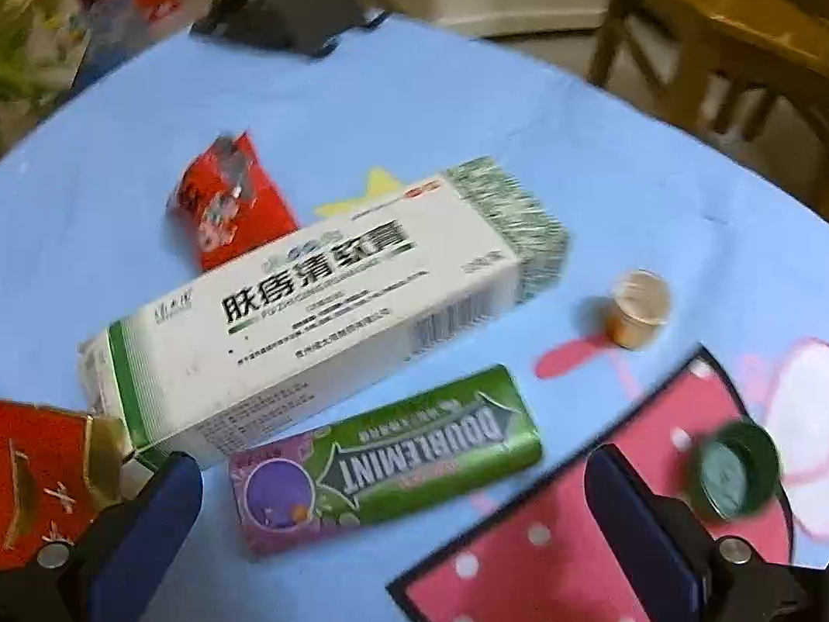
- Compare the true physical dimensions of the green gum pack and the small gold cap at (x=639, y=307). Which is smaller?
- The small gold cap
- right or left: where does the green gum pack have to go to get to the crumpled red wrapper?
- Left
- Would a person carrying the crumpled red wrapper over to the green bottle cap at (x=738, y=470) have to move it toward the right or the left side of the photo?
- Right
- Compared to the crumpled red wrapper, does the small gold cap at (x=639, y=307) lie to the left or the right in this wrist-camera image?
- Right
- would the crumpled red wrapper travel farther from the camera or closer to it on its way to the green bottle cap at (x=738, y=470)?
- Closer
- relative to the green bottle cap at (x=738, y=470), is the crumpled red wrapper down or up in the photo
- Up
